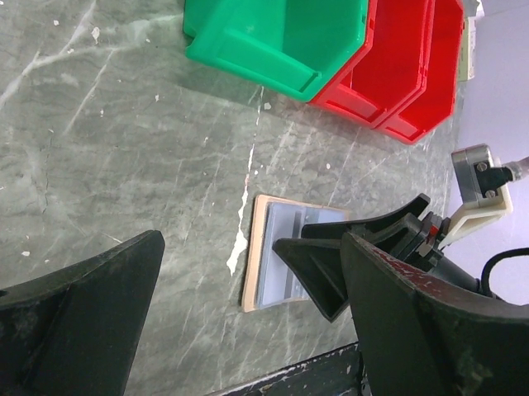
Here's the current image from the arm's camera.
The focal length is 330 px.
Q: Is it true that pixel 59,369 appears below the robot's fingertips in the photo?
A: Yes.
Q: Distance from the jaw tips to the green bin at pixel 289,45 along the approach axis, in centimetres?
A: About 21.2 centimetres along the axis.
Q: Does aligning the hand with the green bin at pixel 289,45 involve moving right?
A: yes
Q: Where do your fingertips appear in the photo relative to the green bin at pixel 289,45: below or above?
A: The fingertips appear below the green bin at pixel 289,45 in the photo.
